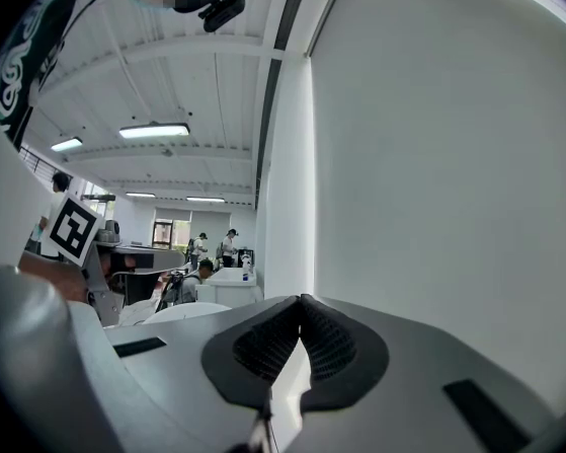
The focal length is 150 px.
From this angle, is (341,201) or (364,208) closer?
(364,208)

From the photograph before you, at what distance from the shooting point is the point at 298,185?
656mm

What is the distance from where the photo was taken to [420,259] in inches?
7.48

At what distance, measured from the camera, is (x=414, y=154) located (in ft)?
0.65

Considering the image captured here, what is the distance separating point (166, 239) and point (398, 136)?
665.7 cm

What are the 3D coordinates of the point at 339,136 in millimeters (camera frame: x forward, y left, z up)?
(452, -189, 307)

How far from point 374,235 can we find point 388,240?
0.04m

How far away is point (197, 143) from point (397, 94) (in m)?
3.58

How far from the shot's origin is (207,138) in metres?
2.63

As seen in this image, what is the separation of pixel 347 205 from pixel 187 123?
122.10 inches

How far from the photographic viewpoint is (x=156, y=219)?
196.17 inches

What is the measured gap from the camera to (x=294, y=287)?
0.60m

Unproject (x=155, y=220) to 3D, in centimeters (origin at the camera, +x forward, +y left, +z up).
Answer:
(496.8, 479.5, 17.8)

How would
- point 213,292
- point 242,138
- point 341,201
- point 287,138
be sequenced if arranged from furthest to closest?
point 242,138 → point 213,292 → point 287,138 → point 341,201

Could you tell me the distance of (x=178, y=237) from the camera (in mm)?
5012

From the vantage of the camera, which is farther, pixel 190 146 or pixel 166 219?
pixel 166 219

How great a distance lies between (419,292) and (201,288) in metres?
1.98

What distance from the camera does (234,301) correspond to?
168.3 centimetres

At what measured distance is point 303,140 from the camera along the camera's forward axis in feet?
2.27

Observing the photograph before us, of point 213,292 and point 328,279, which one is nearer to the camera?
point 328,279

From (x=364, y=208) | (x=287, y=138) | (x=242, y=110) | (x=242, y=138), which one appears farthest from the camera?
(x=242, y=138)

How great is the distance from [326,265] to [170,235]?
6235 millimetres

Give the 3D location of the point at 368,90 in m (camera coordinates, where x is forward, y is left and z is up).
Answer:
(0.294, -0.224, 0.371)
